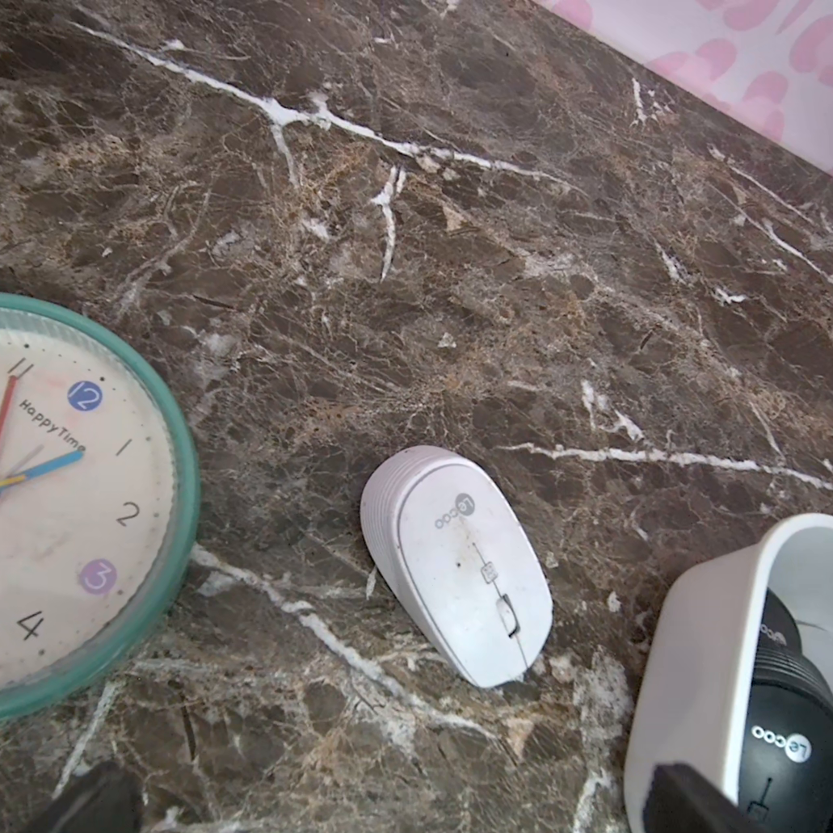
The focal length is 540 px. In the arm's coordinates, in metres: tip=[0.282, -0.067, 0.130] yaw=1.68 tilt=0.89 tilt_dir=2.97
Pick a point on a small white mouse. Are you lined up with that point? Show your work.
Small white mouse: pixel (449, 547)
Where the gripper would land if lowered straight down: (287, 750)
Error right in the picture: about 0.053 m
Error up in the picture: about 0.068 m
Picture right, in the arm's axes = (cos(yaw), sin(yaw)) = (cos(1.68), sin(1.68)) = (-0.109, 0.994)
Picture up, in the arm's axes = (-sin(yaw), cos(yaw)) = (-0.994, -0.109)
Move = error right * picture right + error up * picture up = 0.053 * (-0.109, 0.994) + 0.068 * (-0.994, -0.109) = (-0.073, 0.045) m
Target = tip + move = (0.282, -0.067) + (-0.073, 0.045) = (0.209, -0.022) m
Distance to move = sqrt((-0.073)^2 + 0.045^2) = 0.086 m
Lined up (within 0.02 m)? 0.086 >= 0.02, so no
